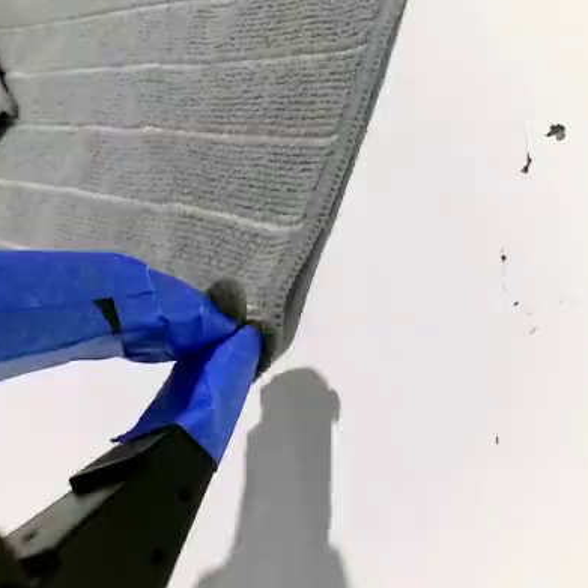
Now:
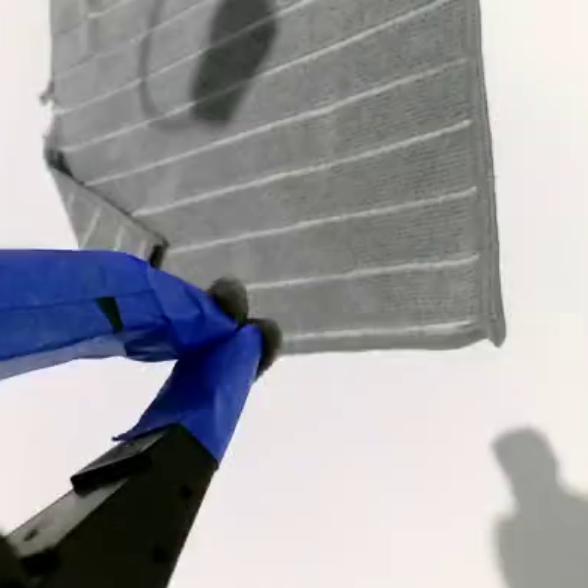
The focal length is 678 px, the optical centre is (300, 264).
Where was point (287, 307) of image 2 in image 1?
[87, 225]
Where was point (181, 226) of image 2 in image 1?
[39, 99]
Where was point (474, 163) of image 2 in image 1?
[349, 104]
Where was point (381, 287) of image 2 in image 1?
[185, 232]
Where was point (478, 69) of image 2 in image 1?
out of view
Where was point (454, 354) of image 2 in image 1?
hidden
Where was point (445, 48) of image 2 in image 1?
out of view
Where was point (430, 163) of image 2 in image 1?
[303, 92]
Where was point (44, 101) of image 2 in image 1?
out of view
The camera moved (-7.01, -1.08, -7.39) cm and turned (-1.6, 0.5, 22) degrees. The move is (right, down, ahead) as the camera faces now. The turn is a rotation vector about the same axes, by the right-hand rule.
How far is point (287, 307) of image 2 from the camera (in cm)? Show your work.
In image 1: (87, 225)
Lens distortion: small
Corrected for the turn = (87, 225) rotated by (1.6, -0.5, -22) degrees = (78, 290)
Parallax in x = 78 - 287 = -209 px
Pixels from centre = 78 - 300 = -222 px
Depth = (focal length · move right - pixels from centre · move ahead) / parallax = (678 · (-7.01) - (-222) · (-7.39)) / (-209) = (-4752.78 - 1640.58) / (-209) = -6393.36 / (-209) = 30.6 cm
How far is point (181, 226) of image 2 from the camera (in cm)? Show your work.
In image 1: (39, 99)
Lens distortion: small
Corrected for the turn = (39, 99) rotated by (1.6, -0.5, -22) degrees = (-16, 191)
Parallax in x = -16 - 181 = -197 px
Pixels from centre = -16 - 300 = -316 px
Depth = (focal length · move right - pixels from centre · move ahead) / parallax = (678 · (-7.01) - (-316) · (-7.39)) / (-197) = (-4752.78 - 2335.24) / (-197) = -7088.02 / (-197) = 36.0 cm
